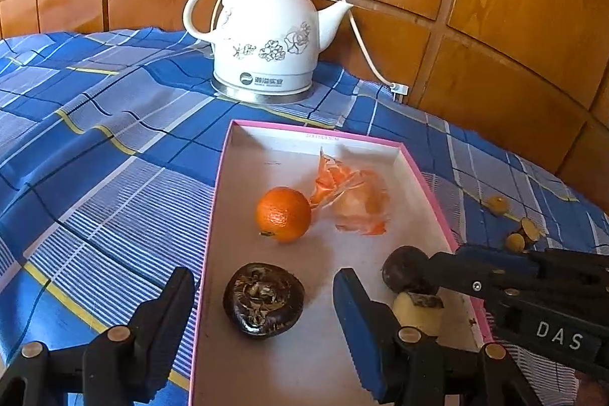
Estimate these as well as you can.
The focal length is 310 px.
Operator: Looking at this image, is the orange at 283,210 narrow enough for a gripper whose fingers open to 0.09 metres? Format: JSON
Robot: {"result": true}
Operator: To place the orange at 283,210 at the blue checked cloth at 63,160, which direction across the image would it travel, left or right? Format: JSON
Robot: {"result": "left"}
